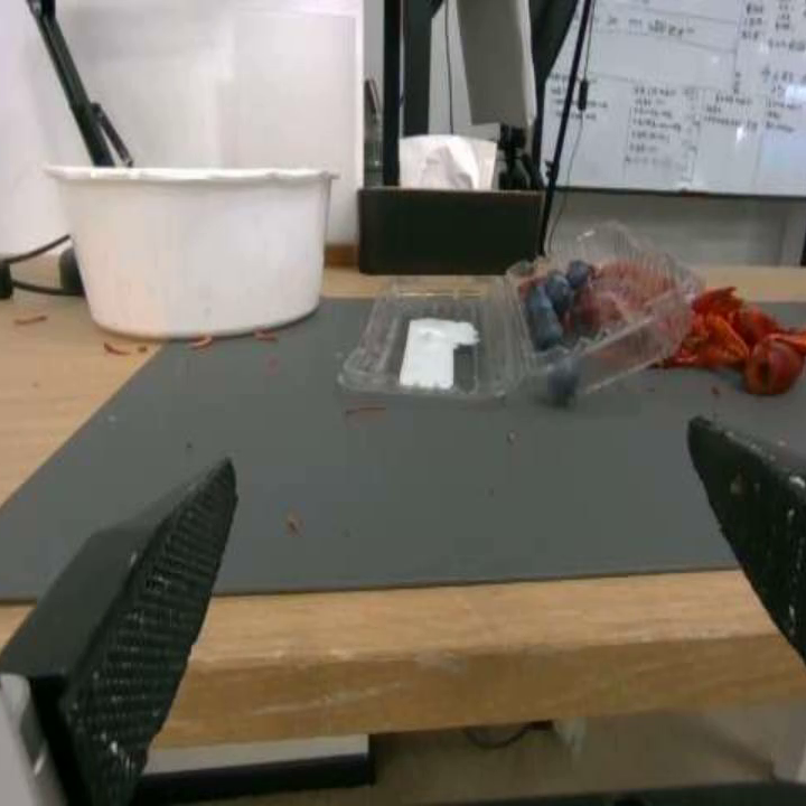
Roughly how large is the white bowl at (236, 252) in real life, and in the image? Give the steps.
Actual size ≈ 18.5 cm
Edges: (76, 251), (324, 254)
Size in the image = √((324 − 76)² + (254 − 251)²) = 248 px
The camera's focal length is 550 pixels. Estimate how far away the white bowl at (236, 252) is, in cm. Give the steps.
Distance = focal length × actual size ÷ size in the image = 550 × 18.5 ÷ 248 = 41.0 cm
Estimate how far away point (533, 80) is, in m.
1.215
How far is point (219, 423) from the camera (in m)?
0.285
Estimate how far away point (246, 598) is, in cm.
17.5
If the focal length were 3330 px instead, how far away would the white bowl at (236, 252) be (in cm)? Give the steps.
Distance = focal length × actual size ÷ size in the image = 3330 × 18.5 ÷ 248 = 248.4 cm
